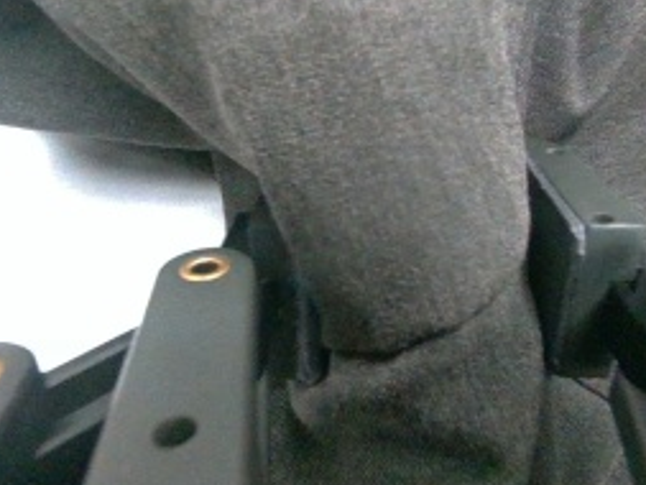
- Now find how far the surface at (596, 294) is from the surface at (463, 373).
[1] 2.3 cm
[2] 5.0 cm
[3] 7.3 cm
[4] 3.4 cm
- 1
- For the log: distance between the surface at (494, 414) and the surface at (279, 54)?
[1] 3.6 cm
[2] 6.1 cm
[3] 10.1 cm
[4] 16.9 cm
- 2
- Can you estimate how far the surface at (37, 432) is from the surface at (294, 225)?
[1] 3.9 cm
[2] 2.1 cm
- 1
- Is distance camera to the surface at (596, 294) smaller than 5 cm?
[1] No
[2] Yes
- 1
- What depth does the camera see the surface at (294, 225) at?
[1] 16.5 cm
[2] 7.9 cm
- 2
